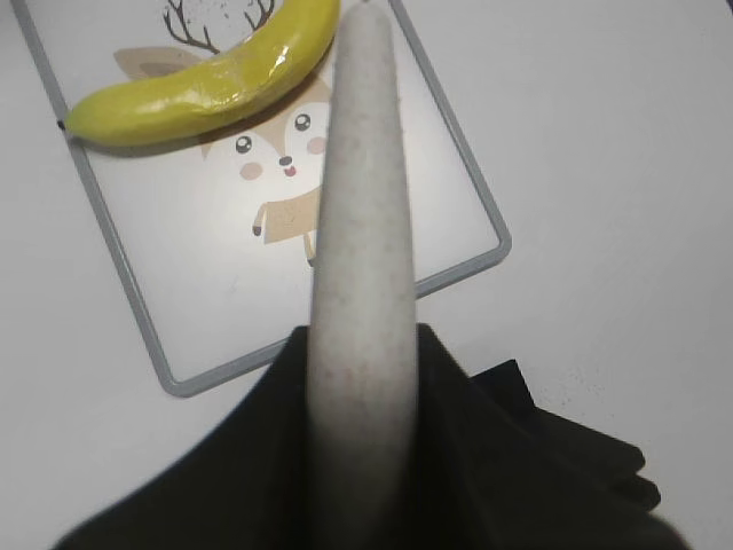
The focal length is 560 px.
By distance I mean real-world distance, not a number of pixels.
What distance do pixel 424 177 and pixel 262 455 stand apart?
293 millimetres

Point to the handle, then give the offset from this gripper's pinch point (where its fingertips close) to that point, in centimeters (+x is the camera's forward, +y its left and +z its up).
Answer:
(361, 229), offset (-3.1, 0.0, 2.9)

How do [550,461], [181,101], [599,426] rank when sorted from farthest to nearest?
[599,426] > [181,101] > [550,461]

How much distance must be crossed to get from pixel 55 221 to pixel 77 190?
0.87 inches

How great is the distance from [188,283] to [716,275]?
329mm

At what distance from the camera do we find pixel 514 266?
0.353 metres

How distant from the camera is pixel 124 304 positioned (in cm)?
33.3

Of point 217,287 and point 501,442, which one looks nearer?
point 501,442

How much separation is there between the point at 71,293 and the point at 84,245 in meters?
0.029

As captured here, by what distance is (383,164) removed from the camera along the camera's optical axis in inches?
3.80

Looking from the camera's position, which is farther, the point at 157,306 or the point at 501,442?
the point at 157,306

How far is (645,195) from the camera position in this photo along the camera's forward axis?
363 millimetres

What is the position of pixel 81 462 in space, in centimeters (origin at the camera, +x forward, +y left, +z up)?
(32.2, 16.3, -11.8)

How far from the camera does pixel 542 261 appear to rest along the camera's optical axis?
0.354m

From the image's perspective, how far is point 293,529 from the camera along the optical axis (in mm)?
74

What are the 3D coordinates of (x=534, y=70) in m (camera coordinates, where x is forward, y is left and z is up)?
(0.368, -0.108, 0.119)

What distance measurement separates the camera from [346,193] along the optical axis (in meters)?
0.094

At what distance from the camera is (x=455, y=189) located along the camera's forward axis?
0.353 meters
